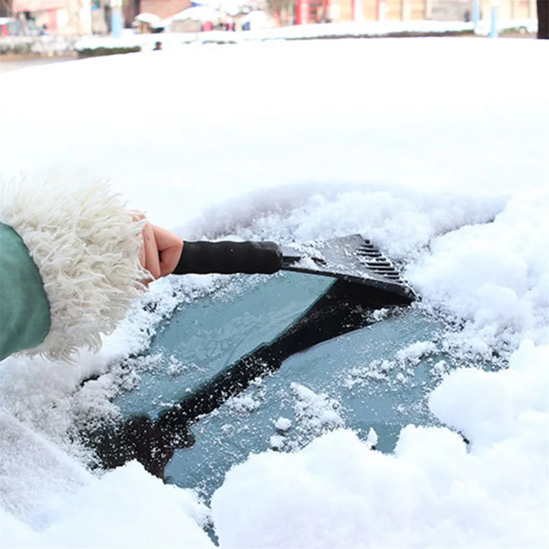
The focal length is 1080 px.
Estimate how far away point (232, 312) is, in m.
1.099
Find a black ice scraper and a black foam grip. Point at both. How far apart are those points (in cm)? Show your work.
Black ice scraper: pixel (298, 259), depth ≈ 106.0 cm
Black foam grip: pixel (229, 258), depth ≈ 98.4 cm
Offset in the image plane ≈ 6.5 cm
Depth offset = 106.0 - 98.4 = 7.6 cm
Distance = √(offset in the image plane² + depth offset²) = √(6.5² + 7.6²) = 10.0 cm
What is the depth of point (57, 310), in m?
0.860
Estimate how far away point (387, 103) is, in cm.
138.3
